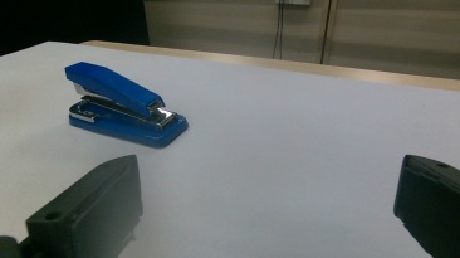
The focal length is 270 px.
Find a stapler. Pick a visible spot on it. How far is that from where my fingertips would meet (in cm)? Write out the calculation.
Where the fingertips would meet: pixel (263, 162), depth ≈ 11.2 cm
Stapler: pixel (120, 111), depth ≈ 27.5 cm
Forward = object depth - fingertip depth = 27.5 - 11.2 = 16.3 cm
Right of the fingertips ≈ -13.2 cm
Down from the fingertips ≈ -4.2 cm
Distance = sqrt(forward^2 + right^2 + down^2) = sqrt(16.3^2 + (-13.2)^2 + (-4.2)^2) = 21.4 cm
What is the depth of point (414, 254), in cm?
16.4
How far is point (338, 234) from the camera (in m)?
0.177
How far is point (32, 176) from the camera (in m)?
0.232
